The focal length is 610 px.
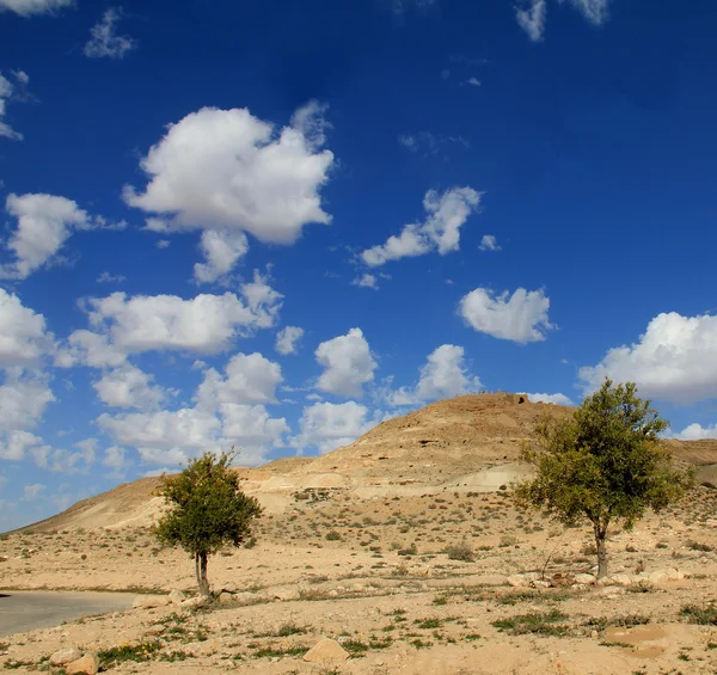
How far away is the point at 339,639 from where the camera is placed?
1418 cm

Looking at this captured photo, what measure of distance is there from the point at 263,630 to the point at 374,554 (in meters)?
22.6

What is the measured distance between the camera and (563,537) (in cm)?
3891

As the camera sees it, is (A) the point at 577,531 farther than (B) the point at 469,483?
No

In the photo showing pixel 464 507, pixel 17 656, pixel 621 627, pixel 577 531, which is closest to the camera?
pixel 621 627

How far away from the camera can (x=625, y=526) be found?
2061 centimetres

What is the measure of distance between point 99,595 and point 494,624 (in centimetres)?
2605

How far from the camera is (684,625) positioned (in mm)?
12398

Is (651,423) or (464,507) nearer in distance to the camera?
(651,423)

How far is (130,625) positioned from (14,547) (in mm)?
43566

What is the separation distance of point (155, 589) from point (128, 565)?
9249 millimetres

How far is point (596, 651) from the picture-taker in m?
11.2

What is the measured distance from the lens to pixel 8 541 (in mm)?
58531

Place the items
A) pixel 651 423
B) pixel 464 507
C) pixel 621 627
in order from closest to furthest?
pixel 621 627, pixel 651 423, pixel 464 507

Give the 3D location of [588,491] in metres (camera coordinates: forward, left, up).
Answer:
(20.72, -7.77, -5.21)

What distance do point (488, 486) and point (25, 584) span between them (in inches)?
1819

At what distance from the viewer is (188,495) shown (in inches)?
970

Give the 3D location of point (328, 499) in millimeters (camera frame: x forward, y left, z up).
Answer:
(72562, 3606, -19234)

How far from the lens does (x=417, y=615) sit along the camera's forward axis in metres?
16.2

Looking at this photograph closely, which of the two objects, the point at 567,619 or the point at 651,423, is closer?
the point at 567,619

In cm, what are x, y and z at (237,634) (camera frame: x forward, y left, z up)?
(1577, 312, -765)

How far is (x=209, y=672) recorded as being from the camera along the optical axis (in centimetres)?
1244

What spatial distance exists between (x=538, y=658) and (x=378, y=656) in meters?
3.23
